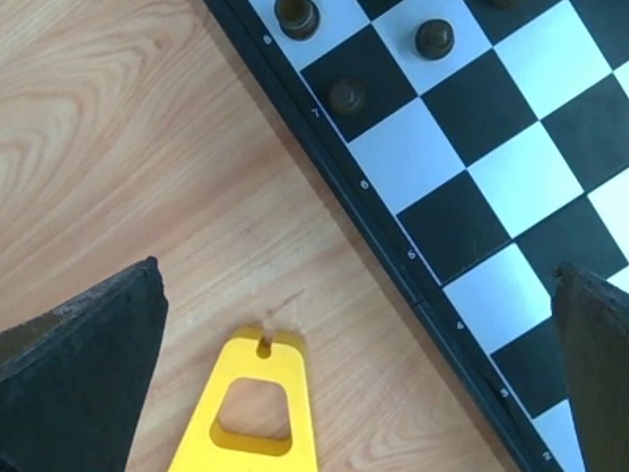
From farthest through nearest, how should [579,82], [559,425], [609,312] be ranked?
[559,425] → [579,82] → [609,312]

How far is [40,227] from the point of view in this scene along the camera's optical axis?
1.030 ft

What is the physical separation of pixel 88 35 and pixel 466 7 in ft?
0.531

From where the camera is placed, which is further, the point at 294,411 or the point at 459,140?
the point at 294,411

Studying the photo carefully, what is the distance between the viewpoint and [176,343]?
0.319 m

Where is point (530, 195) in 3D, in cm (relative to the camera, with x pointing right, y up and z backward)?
(9.0, 1.7, -27.5)

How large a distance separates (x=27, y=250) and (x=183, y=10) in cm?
12.9

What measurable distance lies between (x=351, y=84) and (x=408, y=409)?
15.4cm

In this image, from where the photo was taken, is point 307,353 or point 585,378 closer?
point 585,378

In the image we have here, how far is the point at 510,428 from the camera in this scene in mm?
292

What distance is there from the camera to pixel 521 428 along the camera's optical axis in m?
0.293

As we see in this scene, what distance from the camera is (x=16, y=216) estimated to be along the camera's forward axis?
31.4cm

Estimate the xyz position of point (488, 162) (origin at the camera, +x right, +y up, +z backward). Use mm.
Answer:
(72, 30, -274)

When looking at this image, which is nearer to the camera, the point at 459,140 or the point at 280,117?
the point at 459,140

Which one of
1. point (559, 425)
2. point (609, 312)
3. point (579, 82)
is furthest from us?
point (559, 425)

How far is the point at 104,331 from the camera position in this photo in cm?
11.7

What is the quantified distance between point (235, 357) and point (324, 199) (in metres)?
0.079

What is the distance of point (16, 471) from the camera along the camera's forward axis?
0.293 feet

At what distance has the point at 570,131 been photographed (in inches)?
10.60

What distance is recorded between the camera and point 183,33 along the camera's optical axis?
295 millimetres

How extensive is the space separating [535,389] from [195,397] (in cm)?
15.3

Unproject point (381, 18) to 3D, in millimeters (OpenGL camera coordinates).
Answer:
(27, 88, -267)

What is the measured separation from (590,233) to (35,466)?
0.783 ft
